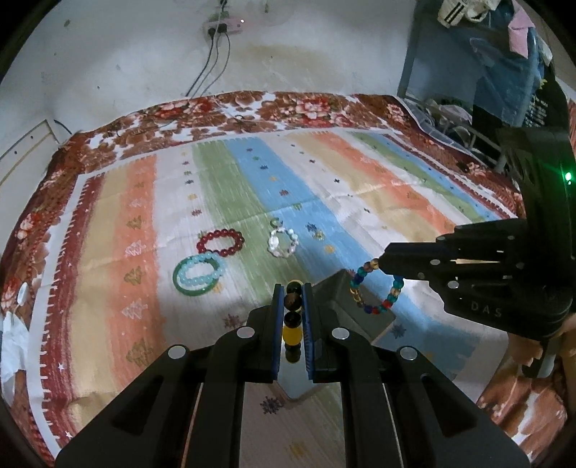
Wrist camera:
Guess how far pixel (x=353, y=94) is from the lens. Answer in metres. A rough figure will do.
1.07 meters
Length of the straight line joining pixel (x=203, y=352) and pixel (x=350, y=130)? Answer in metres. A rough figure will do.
1.00 meters
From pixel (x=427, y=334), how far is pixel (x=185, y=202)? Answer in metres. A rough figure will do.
0.50 meters
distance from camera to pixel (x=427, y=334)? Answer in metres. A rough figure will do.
0.25 meters
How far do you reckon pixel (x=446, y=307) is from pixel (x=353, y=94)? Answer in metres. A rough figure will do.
1.34 meters
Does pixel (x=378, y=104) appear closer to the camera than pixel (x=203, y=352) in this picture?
no
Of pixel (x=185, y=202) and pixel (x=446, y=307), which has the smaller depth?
pixel (x=446, y=307)
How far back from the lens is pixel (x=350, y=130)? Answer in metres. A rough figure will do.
0.87 meters
